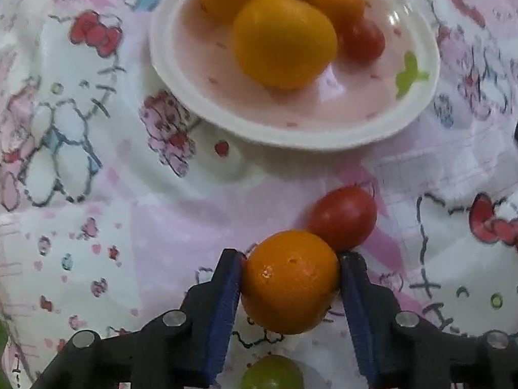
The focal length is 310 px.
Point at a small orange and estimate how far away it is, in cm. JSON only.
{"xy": [290, 292], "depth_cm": 10.6}
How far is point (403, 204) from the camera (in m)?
0.180
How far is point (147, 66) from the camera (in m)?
0.171
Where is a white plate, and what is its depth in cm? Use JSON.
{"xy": [302, 131], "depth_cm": 16.4}
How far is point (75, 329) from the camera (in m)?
0.117
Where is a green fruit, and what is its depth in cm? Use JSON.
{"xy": [272, 384], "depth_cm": 11.7}
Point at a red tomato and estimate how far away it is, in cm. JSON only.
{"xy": [343, 216], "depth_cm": 15.2}
